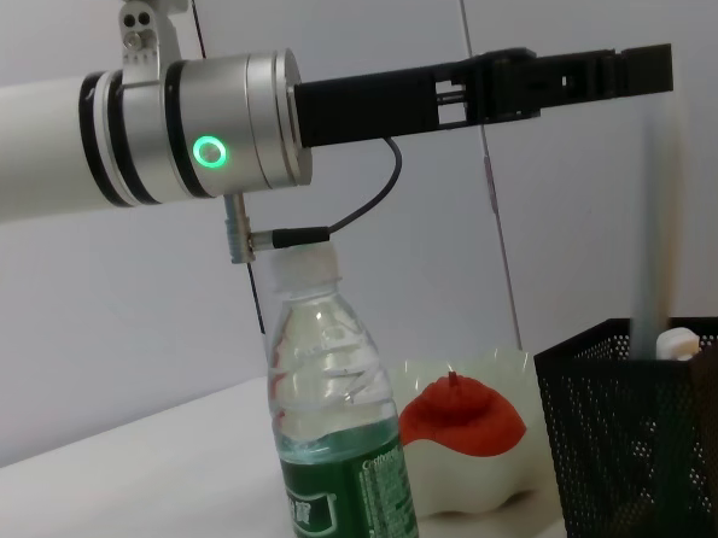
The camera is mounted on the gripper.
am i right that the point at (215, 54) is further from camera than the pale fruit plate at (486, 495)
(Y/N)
Y
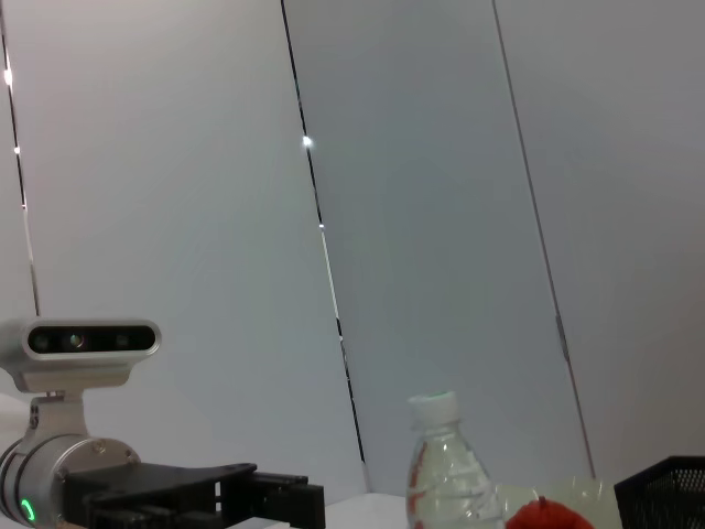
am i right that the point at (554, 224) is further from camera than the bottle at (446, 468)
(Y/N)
Y
